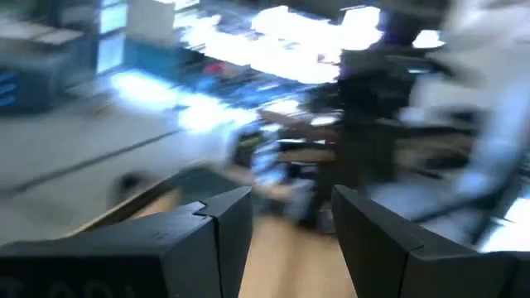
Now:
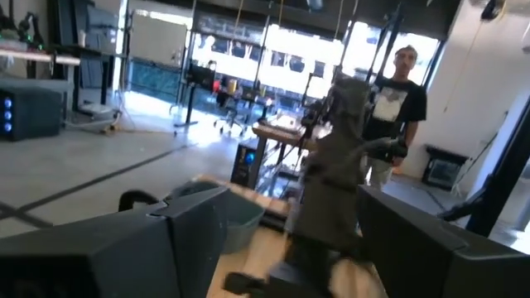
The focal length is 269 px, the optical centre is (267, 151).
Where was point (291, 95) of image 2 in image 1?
[290, 81]
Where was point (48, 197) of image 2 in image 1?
[41, 177]
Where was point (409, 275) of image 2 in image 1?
on the gripper
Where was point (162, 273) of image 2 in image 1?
on the gripper
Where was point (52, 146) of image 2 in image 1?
[45, 125]
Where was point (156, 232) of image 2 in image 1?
on the gripper
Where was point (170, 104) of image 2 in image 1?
[166, 86]
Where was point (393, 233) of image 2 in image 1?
on the gripper
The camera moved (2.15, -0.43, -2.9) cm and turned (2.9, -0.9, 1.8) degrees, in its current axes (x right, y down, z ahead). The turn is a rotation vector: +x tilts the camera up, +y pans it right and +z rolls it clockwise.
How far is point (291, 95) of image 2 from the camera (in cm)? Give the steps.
In image 1: (290, 81)
Lens distortion: small
Corrected for the turn = (290, 81) rotated by (-2.9, 0.9, -1.8) degrees = (292, 95)
Shift in x = 292 - 291 = 1 px, too small to triangulate
Depth by eye ≈ 435.2 cm
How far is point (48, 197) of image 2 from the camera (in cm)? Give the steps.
In image 1: (41, 177)
Lens distortion: small
Corrected for the turn = (41, 177) rotated by (-2.9, 0.9, -1.8) degrees = (48, 197)
Shift in x = 48 - 48 = 0 px, too small to triangulate
Depth by eye ≈ 192.5 cm
